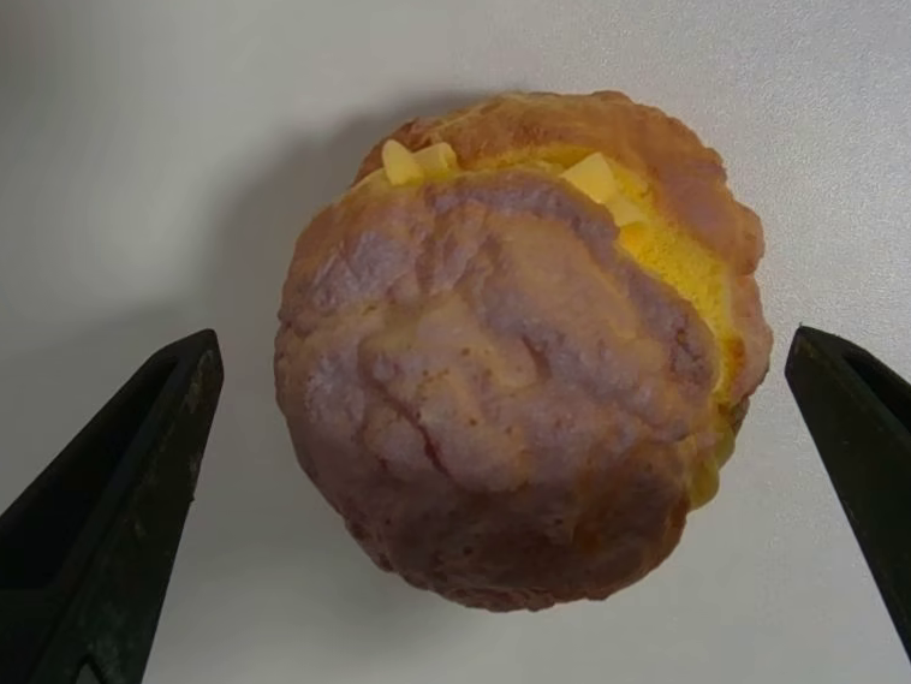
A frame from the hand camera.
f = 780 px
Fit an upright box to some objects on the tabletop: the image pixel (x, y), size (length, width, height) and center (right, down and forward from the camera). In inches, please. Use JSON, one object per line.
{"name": "brown cream puff", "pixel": [529, 338], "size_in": [2.6, 2.5, 2.4], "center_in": [0.4, -0.1, 4.7]}

